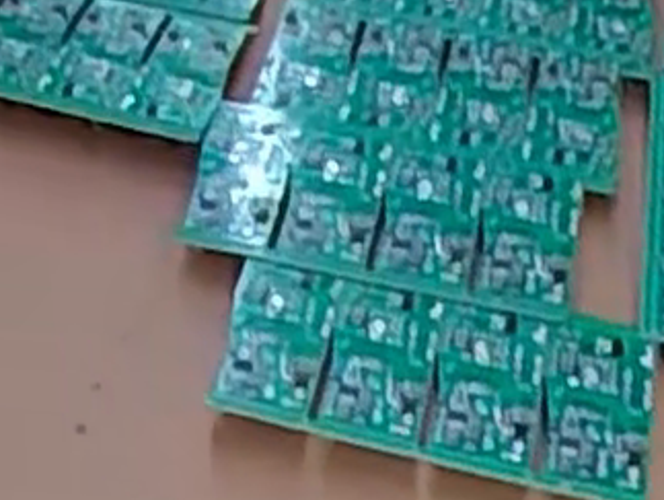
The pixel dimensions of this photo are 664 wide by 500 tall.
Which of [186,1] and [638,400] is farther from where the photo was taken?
[186,1]

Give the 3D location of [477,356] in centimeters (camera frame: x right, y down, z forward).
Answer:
(4.8, 3.5, 50.0)

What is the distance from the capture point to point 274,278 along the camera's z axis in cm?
51.9

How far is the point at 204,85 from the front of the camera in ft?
1.906

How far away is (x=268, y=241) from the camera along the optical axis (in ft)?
1.746

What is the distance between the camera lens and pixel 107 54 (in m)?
0.595

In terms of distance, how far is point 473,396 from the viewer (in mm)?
486

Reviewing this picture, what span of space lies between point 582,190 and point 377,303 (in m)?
0.100

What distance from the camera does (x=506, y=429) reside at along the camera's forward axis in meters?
0.477

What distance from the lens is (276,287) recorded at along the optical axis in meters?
0.516

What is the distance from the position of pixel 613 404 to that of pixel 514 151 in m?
0.121

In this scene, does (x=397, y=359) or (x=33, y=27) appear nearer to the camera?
(x=397, y=359)

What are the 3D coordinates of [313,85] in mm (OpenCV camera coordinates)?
(-7, -65, 591)

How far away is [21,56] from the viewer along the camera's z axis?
0.584m

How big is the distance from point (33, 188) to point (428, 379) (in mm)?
184

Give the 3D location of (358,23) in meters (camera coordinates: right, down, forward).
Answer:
(0.011, -0.094, 0.619)

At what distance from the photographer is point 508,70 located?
0.604 meters

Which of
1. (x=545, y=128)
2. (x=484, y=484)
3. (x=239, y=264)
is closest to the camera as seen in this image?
(x=484, y=484)

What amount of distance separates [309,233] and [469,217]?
60 mm

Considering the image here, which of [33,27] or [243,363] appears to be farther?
[33,27]

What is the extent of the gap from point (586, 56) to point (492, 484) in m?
0.215

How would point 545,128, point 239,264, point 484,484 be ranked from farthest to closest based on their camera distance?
point 545,128 → point 239,264 → point 484,484

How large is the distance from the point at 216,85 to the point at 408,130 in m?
0.076
